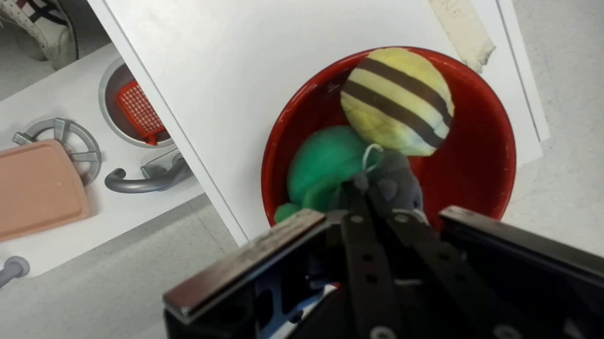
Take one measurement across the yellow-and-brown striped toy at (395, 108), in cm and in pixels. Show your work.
Actual span ≈ 4.9 cm
Edge pixels: (380, 145), (419, 55)
Span in pixels = sqrt((419 - 380)^2 + (145 - 55)^2) = 98 px
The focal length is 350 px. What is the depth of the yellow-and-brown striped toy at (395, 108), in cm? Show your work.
Depth = focal length * actual span / span in pixels = 350 * 4.9 / 98 = 17.5 cm
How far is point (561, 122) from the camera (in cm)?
112.3
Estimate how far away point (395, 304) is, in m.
0.077
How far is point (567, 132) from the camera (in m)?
1.135
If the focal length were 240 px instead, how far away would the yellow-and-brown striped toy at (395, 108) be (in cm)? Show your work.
Depth = focal length * actual span / span in pixels = 240 * 4.9 / 98 = 12.0 cm
